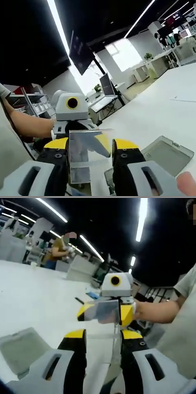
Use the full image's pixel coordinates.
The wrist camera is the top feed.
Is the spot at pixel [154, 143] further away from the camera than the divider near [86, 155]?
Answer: yes
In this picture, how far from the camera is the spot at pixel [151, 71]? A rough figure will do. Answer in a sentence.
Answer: From the viewpoint of this photo, the spot at pixel [151, 71] is 352 cm away.
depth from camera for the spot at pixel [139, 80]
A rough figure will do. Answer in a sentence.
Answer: The z-distance from the camera to the spot at pixel [139, 80] is 452 cm.
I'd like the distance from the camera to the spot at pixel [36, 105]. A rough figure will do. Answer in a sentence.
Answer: Measured from the camera, the spot at pixel [36, 105] is 219 cm away.
